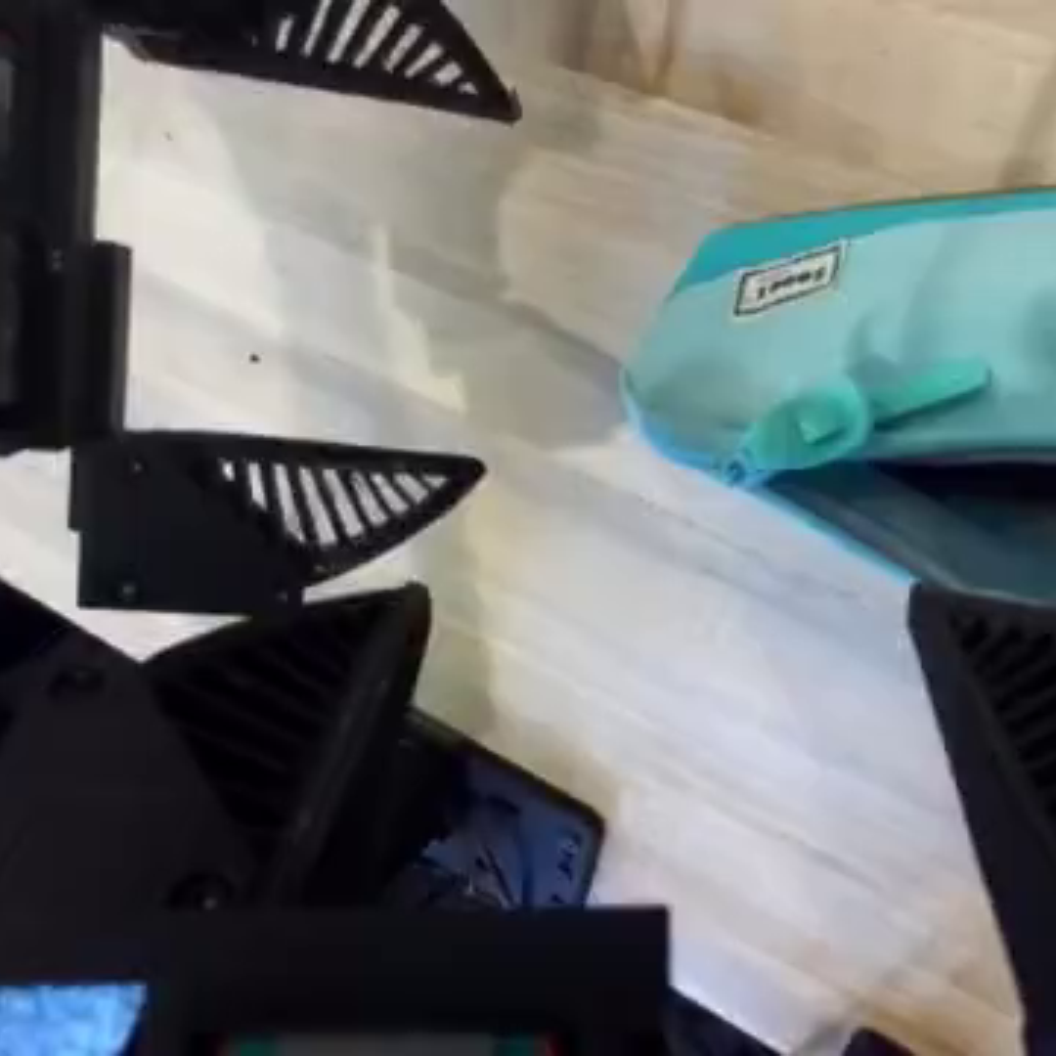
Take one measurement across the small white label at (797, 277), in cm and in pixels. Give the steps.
Actual size ≈ 3.1 cm
Endpoints: (738, 297), (841, 263)
Size in the image = √((841 - 738)² + (297 - 263)²) = 108 px
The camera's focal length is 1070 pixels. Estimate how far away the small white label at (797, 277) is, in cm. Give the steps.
Depth = focal length · actual size / size in the image = 1070 · 3.1 / 108 = 30.7 cm
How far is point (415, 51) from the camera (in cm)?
27.7
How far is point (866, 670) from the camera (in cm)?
38.4
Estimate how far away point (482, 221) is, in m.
0.390
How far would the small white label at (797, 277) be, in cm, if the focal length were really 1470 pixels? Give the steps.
Depth = focal length · actual size / size in the image = 1470 · 3.1 / 108 = 42.2 cm
